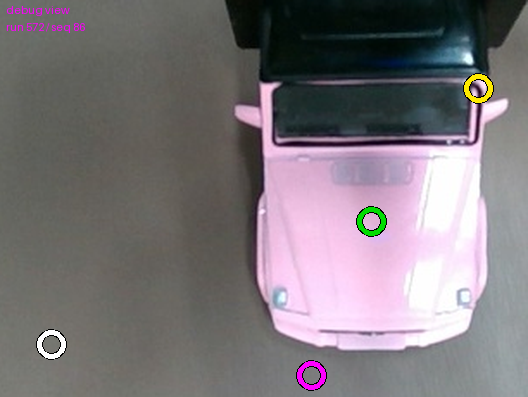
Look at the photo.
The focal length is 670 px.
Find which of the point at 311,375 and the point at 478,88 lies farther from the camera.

point at 311,375

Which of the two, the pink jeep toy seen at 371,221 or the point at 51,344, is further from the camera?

point at 51,344

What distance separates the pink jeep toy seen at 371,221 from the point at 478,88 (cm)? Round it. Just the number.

3

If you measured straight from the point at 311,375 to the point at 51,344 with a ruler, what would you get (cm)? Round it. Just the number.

6

